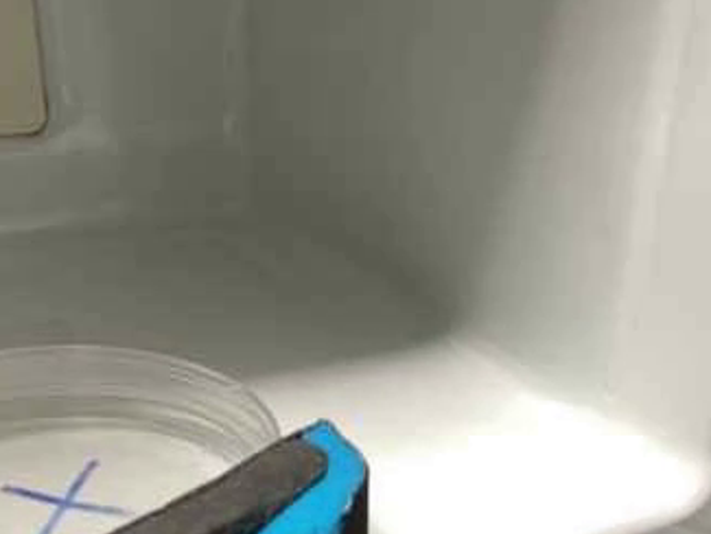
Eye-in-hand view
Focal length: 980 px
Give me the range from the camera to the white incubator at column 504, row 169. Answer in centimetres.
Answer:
about 27.6 cm
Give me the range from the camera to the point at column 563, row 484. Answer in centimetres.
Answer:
about 23.0 cm
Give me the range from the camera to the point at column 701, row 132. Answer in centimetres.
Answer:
about 21.2 cm
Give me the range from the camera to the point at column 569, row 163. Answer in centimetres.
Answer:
about 25.1 cm
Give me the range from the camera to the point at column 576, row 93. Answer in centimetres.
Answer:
about 24.5 cm
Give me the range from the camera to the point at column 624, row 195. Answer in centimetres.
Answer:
about 23.4 cm
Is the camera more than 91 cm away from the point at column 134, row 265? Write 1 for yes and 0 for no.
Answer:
0
